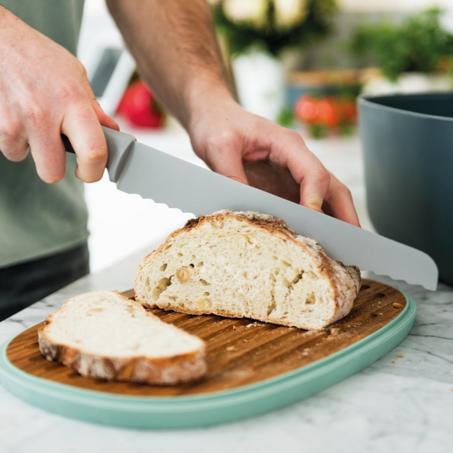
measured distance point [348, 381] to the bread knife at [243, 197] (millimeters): 146
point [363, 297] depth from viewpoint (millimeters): 576
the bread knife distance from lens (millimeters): 564
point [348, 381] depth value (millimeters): 483
